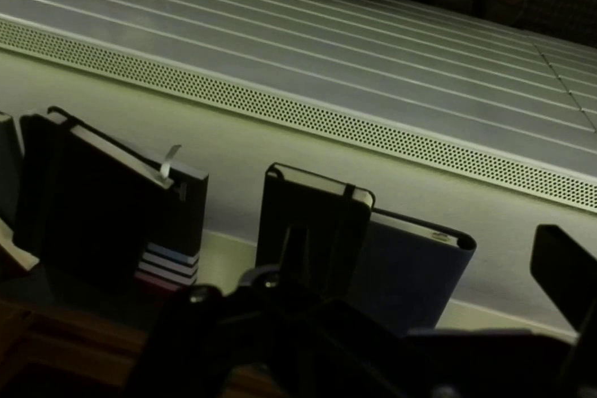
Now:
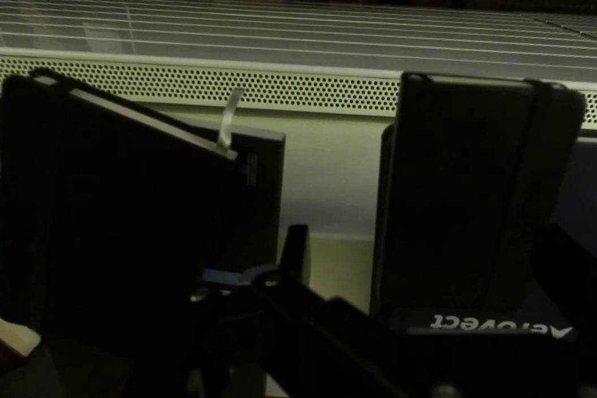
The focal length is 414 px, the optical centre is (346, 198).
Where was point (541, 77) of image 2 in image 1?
[461, 135]
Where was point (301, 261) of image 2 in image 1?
on the gripper
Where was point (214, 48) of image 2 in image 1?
[210, 51]
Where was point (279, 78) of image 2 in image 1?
[252, 92]
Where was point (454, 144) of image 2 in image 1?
[295, 215]
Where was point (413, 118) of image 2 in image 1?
[271, 195]
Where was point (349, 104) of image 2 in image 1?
[305, 123]
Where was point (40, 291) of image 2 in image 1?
[41, 236]
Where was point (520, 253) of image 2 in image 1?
[337, 284]
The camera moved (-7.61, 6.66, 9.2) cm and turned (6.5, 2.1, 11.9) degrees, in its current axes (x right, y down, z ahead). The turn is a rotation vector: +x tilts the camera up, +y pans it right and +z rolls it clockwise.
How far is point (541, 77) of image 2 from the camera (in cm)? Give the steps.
Match in image 1: (461, 135)
Lens distortion: small
Without the rotation = (461, 135) rotated by (-6.5, -2.1, -11.9) degrees = (433, 162)
Parallax in x = 433 - 541 = -108 px
Pixels from centre = 433 - 346 = 87 px
Depth = (focal length * move right - pixels from centre * move ahead) / parallax = (414 * (-7.61) - 87 * 9.2) / (-108) = (-3150.54 - 800.4) / (-108) = -3950.94 / (-108) = 36.6 cm
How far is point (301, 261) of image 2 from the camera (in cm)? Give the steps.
Match in image 1: it moves with the camera, so can't triangulate
Depth: about 12.8 cm
